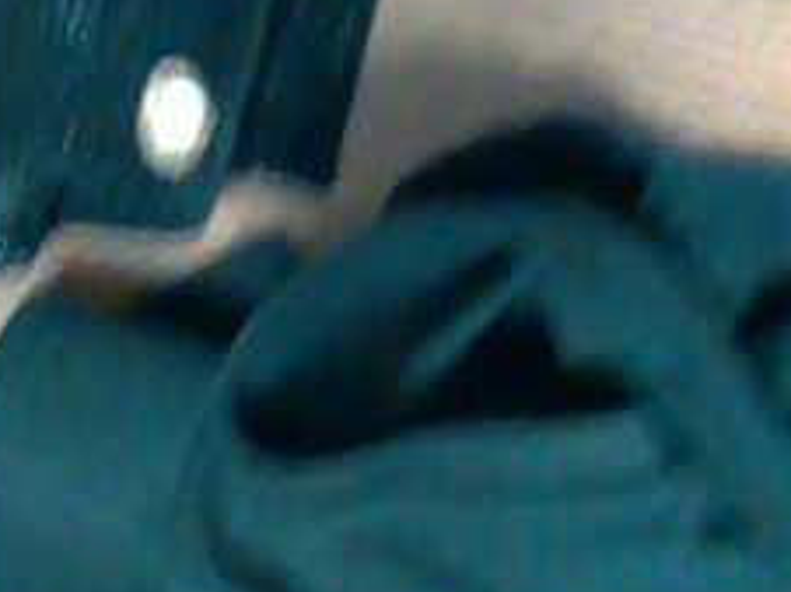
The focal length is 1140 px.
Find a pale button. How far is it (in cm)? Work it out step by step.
Location: (173, 103)
Endpoints: (175, 57), (175, 176)
Span in the image = 176 - 57 = 119 px
Physical span ~ 2.9 cm
Depth = focal length * physical span / span in the image = 1140 * 2.9 / 119 = 27.8 cm
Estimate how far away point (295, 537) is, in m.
0.270
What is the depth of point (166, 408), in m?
0.301
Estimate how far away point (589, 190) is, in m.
0.338
